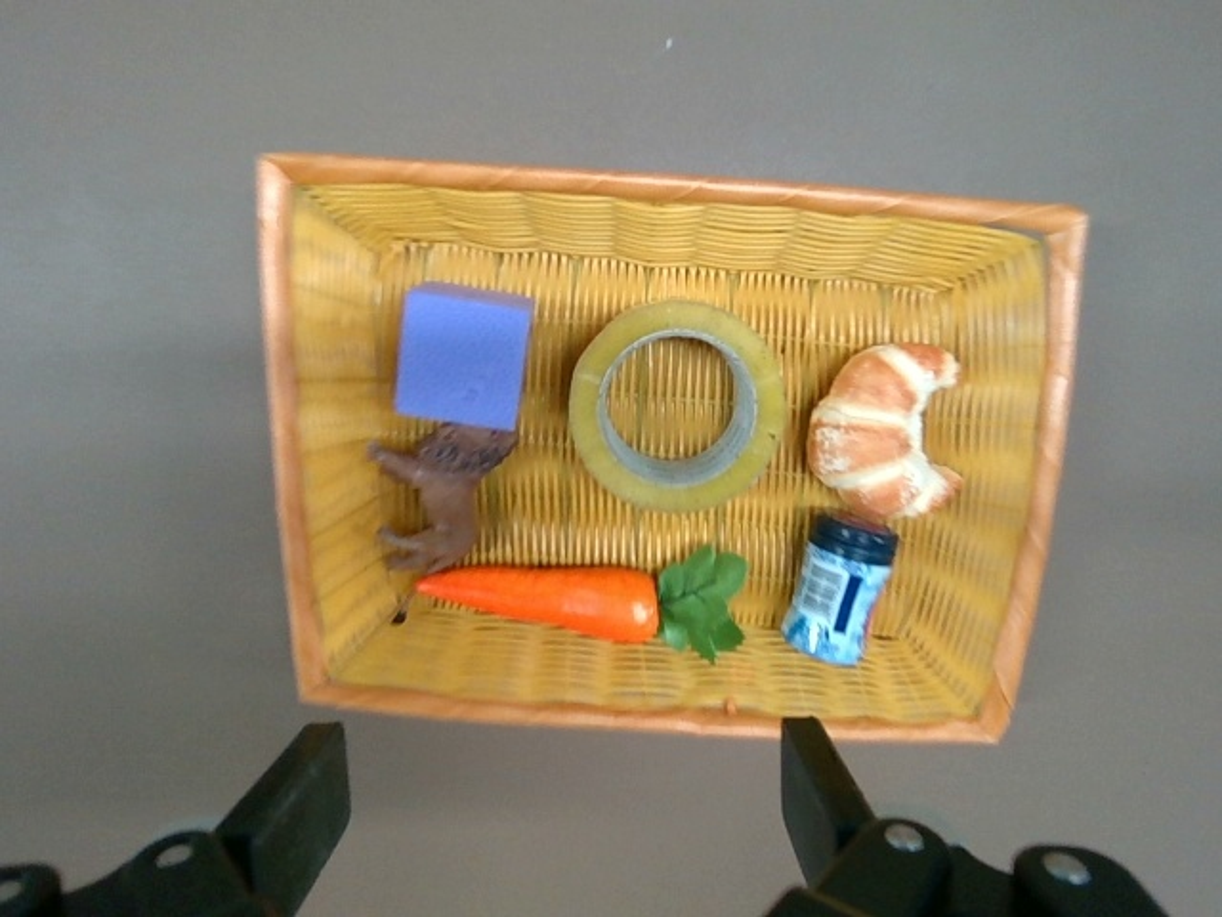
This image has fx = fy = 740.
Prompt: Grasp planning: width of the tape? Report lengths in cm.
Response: Roughly 11.0cm.

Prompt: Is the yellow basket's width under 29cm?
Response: No

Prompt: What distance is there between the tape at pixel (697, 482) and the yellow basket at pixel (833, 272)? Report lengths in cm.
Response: Approximately 13.7cm.

